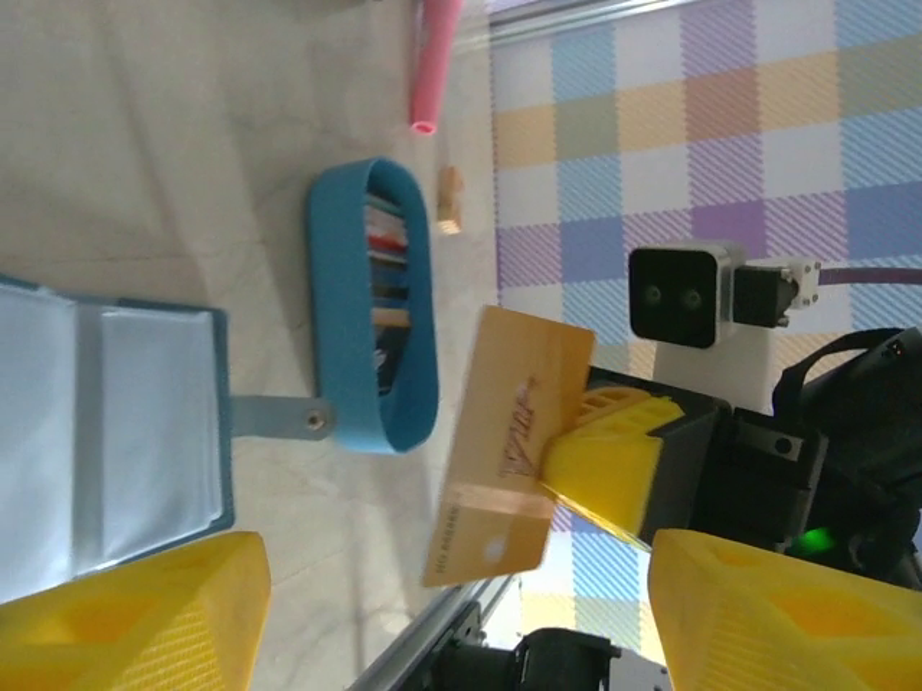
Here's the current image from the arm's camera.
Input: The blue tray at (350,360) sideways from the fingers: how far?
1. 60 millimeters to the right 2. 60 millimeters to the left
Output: 2
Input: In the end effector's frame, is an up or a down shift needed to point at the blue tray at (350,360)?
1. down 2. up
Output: 1
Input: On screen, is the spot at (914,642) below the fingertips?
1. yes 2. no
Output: 1
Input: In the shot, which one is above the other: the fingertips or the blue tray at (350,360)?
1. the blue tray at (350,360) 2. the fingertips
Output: 1
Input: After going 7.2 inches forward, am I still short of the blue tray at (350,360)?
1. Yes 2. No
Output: 1
